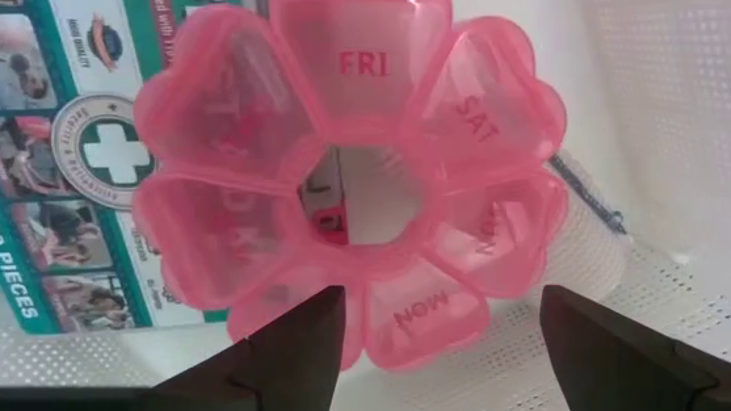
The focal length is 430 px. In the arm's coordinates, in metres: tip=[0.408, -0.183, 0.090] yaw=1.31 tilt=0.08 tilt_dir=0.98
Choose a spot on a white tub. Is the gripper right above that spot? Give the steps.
White tub: at (717, 134)
Going straight down, the gripper lands at: (430, 259)
Gap right in the picture ≈ 0.111 m
Gap up in the picture ≈ 0.032 m
Picture right, in the arm's axes = (cos(yaw), sin(yaw)) = (cos(1.31), sin(1.31)) = (0.258, 0.966)
Picture up, in the arm's axes = (-sin(yaw), cos(yaw)) = (-0.966, 0.258)
Move = gap right · picture right + gap up · picture up = 0.111 · (0.258, 0.966) + 0.032 · (-0.966, 0.258) = (-0.002, 0.115) m
New position = tip + move = (0.408, -0.183) + (-0.002, 0.115) = (0.406, -0.068) m
Length of the move = √((-0.002)² + 0.115²) = 0.115 m
Lined up (within 0.02 m)? 0.115 ≥ 0.02, so no
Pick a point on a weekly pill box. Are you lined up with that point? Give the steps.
Weekly pill box: at (353, 180)
Going straight down, the gripper lands at: (430, 259)
Gap right in the picture ≈ -0.024 m
Gap up in the picture ≈ 0.015 m
Picture right, in the arm's axes = (cos(yaw), sin(yaw)) = (cos(1.31), sin(1.31)) = (0.258, 0.966)
Picture up, in the arm's axes = (-sin(yaw), cos(yaw)) = (-0.966, 0.258)
Move = gap right · picture right + gap up · picture up = -0.024 · (0.258, 0.966) + 0.015 · (-0.966, 0.258) = (-0.021, -0.019) m
New position = tip + move = (0.408, -0.183) + (-0.021, -0.019) = (0.387, -0.202) m
Length of the move = √((-0.021)² + (-0.019)²) = 0.028 m
Lined up (within 0.02 m)? 0.028 ≥ 0.02, so no
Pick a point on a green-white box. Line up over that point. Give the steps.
Green-white box: at (72, 187)
Going straight down, the gripper lands at: (430, 259)
Gap right in the picture ≈ -0.111 m
Gap up in the picture ≈ 0.021 m
Picture right, in the arm's axes = (cos(yaw), sin(yaw)) = (cos(1.31), sin(1.31)) = (0.258, 0.966)
Picture up, in the arm's axes = (-sin(yaw), cos(yaw)) = (-0.966, 0.258)
Move = gap right · picture right + gap up · picture up = -0.111 · (0.258, 0.966) + 0.021 · (-0.966, 0.258) = (-0.049, -0.102) m
New position = tip + move = (0.408, -0.183) + (-0.049, -0.102) = (0.359, -0.285) m
Length of the move = √((-0.049)² + (-0.102)²) = 0.113 m
Lined up before the move (within 0.02 m)? 0.113 ≥ 0.02, so no
